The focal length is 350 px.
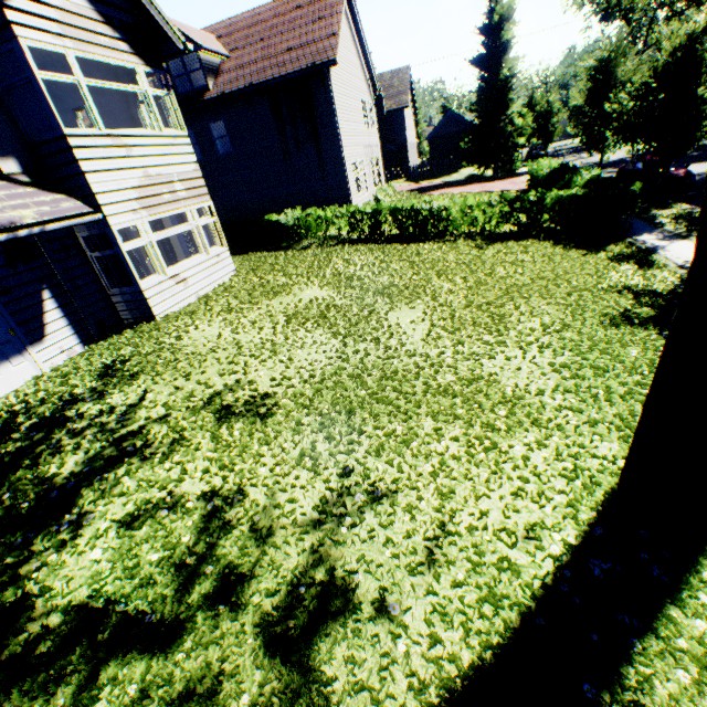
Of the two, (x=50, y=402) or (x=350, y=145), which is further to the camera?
(x=350, y=145)

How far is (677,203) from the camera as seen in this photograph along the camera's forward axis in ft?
49.3

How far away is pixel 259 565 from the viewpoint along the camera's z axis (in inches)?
139

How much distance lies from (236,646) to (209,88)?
2322cm

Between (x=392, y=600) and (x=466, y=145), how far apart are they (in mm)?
41716

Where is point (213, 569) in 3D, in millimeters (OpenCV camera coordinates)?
(-1385, 2141, 3504)

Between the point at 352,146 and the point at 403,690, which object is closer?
the point at 403,690

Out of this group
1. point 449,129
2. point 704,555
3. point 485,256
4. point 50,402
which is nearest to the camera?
point 704,555

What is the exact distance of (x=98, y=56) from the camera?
326 inches

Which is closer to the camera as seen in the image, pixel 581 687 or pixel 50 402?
pixel 581 687

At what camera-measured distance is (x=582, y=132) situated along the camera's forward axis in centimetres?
2038

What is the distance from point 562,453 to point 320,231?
1424cm

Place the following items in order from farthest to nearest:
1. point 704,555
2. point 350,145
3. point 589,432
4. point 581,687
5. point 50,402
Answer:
point 350,145
point 50,402
point 589,432
point 704,555
point 581,687

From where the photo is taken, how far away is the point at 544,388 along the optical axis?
5.75 meters

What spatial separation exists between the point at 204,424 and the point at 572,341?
22.9ft

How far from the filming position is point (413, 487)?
425 cm

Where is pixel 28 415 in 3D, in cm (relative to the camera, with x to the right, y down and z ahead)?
(-561, 108, 610)

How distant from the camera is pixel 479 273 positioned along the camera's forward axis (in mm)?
10914

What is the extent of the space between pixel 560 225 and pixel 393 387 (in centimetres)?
1226

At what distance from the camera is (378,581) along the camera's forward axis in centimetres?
337

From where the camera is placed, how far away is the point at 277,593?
131 inches

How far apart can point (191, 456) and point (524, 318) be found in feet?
23.0

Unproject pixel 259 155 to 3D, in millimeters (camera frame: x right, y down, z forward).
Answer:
(-5122, -10754, 19172)
